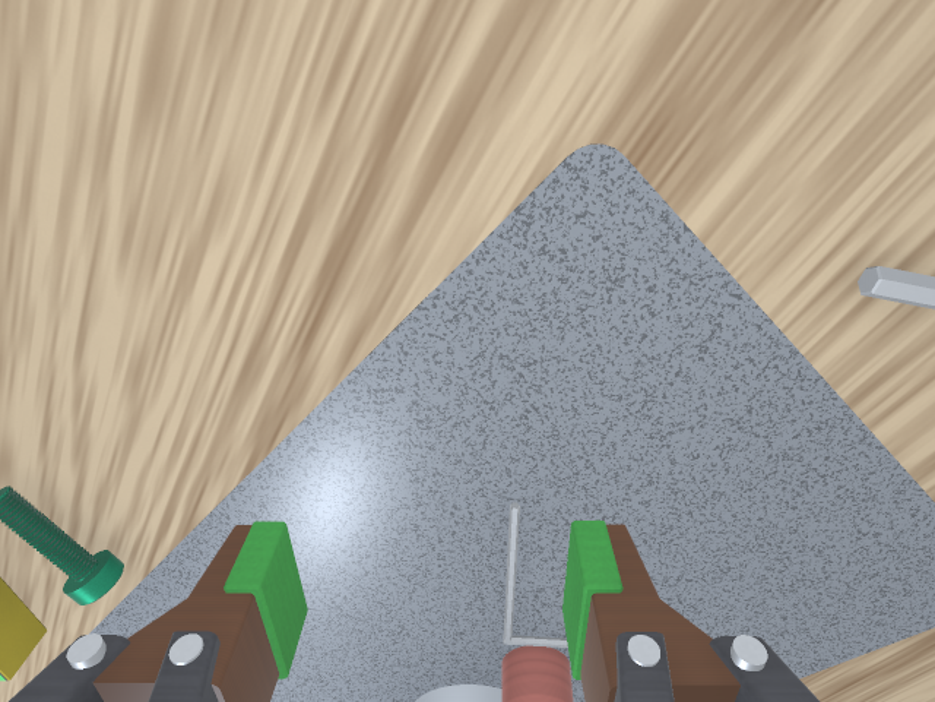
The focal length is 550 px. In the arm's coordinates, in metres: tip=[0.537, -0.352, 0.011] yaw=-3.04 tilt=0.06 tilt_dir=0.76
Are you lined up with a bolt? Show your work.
Bolt: at (62, 550)
Going straight down, the gripper lands at: (457, 380)
Offset right in the image ≈ -0.148 m
Offset up in the image ≈ -0.072 m
Image right, in the arm's axes = (cos(yaw), sin(yaw)) = (cos(-3.04), sin(-3.04)) = (-0.995, -0.101)
Image up, in the arm's axes = (-sin(yaw), cos(yaw)) = (0.101, -0.995)
Move = offset right × image right + offset up × image up = -0.148 × (-0.995, -0.101) + (-0.072) × (0.101, -0.995) = (0.140, 0.087) m
Target = tip + move = (0.537, -0.352) + (0.140, 0.087) = (0.677, -0.265) m
Distance to move = √(0.140² + 0.087²) = 0.165 m
Lined up (within 0.02 m)? 0.165 ≥ 0.02, so no
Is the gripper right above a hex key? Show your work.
Hex key: at (512, 591)
Going straight down, the gripper lands at: (457, 380)
Offset right in the image ≈ 0.019 m
Offset up in the image ≈ -0.096 m
Image right, in the arm's axes = (cos(yaw), sin(yaw)) = (cos(-3.04), sin(-3.04)) = (-0.995, -0.101)
Image up, in the arm's axes = (-sin(yaw), cos(yaw)) = (0.101, -0.995)
Move = offset right × image right + offset up × image up = 0.019 × (-0.995, -0.101) + (-0.096) × (0.101, -0.995) = (-0.029, 0.094) m
Target = tip + move = (0.537, -0.352) + (-0.029, 0.094) = (0.508, -0.258) m
Distance to move = √((-0.029)² + 0.094²) = 0.098 m
Lined up (within 0.02 m)? 0.098 ≥ 0.02, so no
